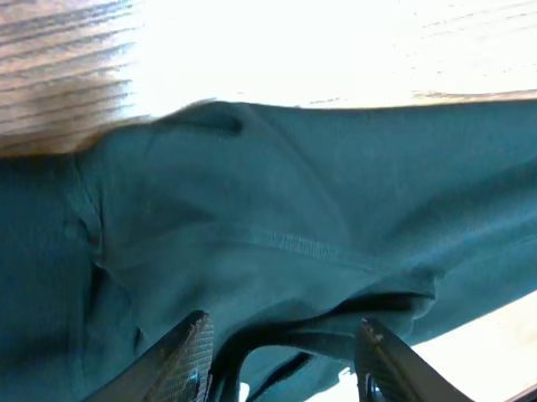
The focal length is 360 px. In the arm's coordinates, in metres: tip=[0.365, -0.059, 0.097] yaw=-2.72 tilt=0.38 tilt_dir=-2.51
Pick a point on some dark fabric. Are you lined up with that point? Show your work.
Dark fabric: pixel (262, 191)
Going straight down, the gripper lands at: (211, 197)
Offset right in the picture ≈ 0.026 m
Offset up in the picture ≈ 0.000 m
Picture right, in the arm's axes = (cos(yaw), sin(yaw)) = (cos(-2.72), sin(-2.72)) = (-0.912, -0.409)
Picture up, in the arm's axes = (-sin(yaw), cos(yaw)) = (0.409, -0.912)
Move = offset right × picture right + offset up × picture up = 0.026 × (-0.912, -0.409) + 0.000 × (0.409, -0.912) = (-0.024, -0.011) m
Goal = tip + move = (0.365, -0.059) + (-0.024, -0.011) = (0.341, -0.070) m
Length of the move = √((-0.024)² + (-0.011)²) = 0.026 m
Lined up (within 0.02 m)? 0.026 ≥ 0.02, so no
